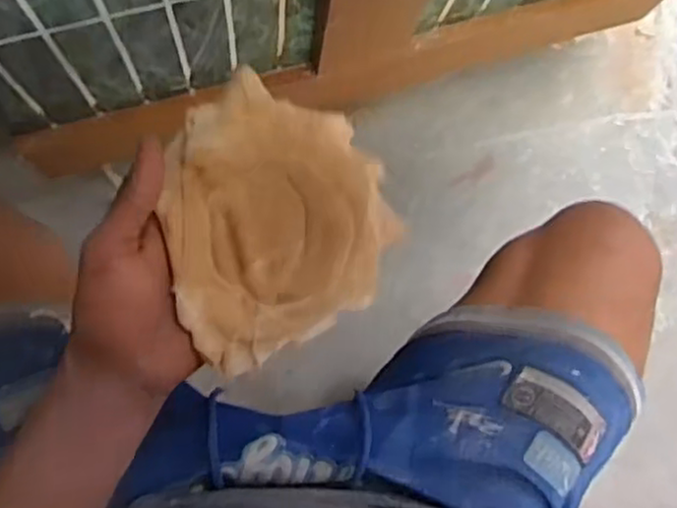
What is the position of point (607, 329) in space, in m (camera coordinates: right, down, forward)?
(0.236, 0.066, 0.624)

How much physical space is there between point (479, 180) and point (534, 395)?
400 mm

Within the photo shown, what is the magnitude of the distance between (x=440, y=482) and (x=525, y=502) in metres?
0.073

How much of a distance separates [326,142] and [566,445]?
0.330 meters

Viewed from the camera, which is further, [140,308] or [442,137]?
[442,137]

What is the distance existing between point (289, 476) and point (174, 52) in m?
0.381

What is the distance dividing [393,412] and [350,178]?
0.248 metres

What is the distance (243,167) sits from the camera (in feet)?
1.349

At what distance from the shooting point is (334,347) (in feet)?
2.884

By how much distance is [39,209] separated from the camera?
0.764 metres

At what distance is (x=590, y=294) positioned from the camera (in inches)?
24.57

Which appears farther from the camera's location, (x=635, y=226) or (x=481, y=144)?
(x=481, y=144)

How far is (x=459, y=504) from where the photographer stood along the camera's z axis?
55.6 centimetres

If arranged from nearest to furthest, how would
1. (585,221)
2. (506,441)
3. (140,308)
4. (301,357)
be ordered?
1. (140,308)
2. (506,441)
3. (585,221)
4. (301,357)

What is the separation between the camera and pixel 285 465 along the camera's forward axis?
551 mm

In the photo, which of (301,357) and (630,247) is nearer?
(630,247)

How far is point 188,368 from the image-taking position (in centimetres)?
40.8

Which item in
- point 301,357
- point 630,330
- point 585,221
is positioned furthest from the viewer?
point 301,357

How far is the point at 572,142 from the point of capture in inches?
37.27

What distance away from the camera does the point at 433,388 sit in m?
0.599

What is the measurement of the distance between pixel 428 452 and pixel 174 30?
0.406 meters

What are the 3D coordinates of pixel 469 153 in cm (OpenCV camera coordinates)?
(16.9, -13.0, 91.4)

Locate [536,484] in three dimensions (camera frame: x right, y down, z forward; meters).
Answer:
(0.159, 0.185, 0.568)
